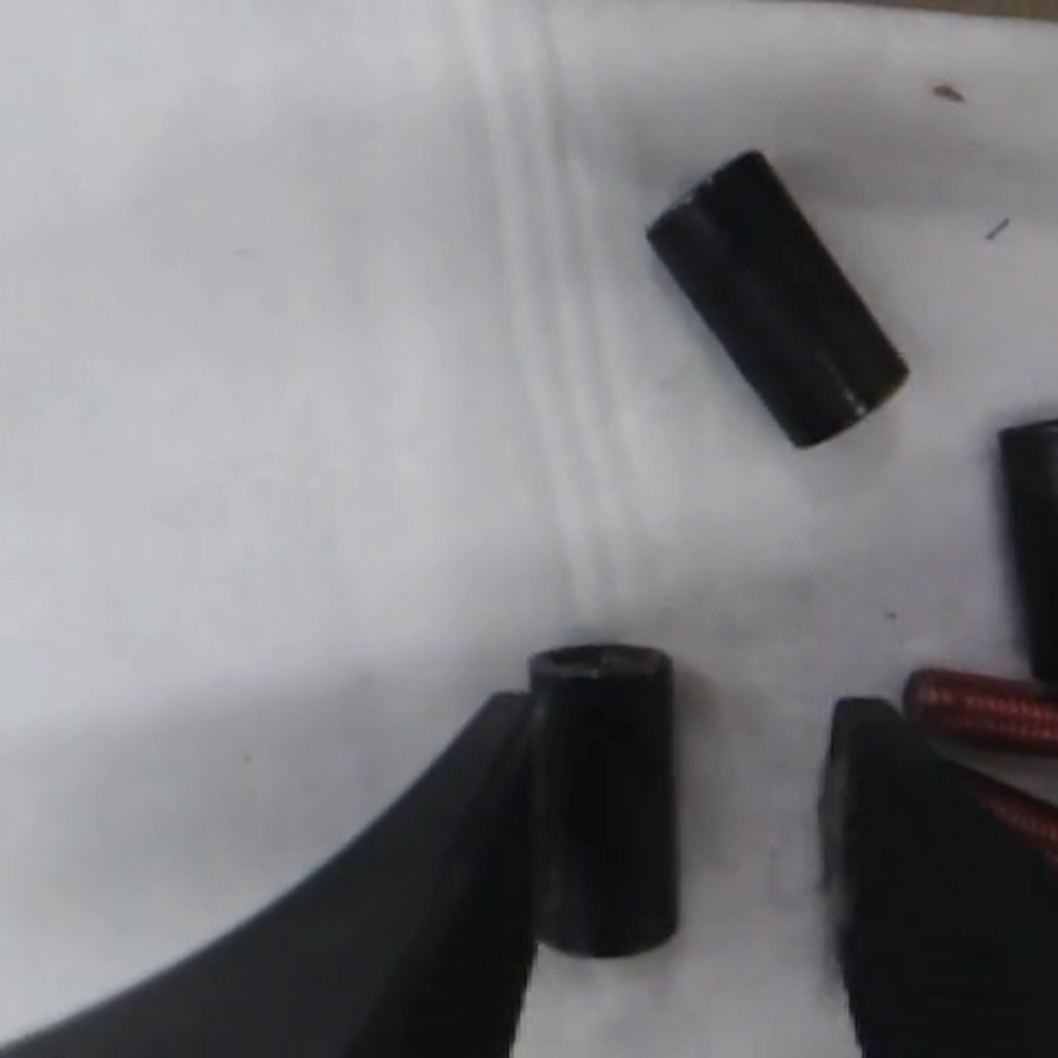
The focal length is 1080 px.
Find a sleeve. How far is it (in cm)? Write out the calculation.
Pixel: (605, 801)
Opposite edges: (600, 644), (608, 957)
Size in pixels = √((608 - 600)² + (957 - 644)²) = 313 px
Physical size ≈ 3.7 cm
Distance = focal length · physical size / size in pixels = 1080 · 3.7 / 313 = 12.8 cm
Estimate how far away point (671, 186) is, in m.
0.144
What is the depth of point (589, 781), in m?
0.127
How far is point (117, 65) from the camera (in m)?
0.133
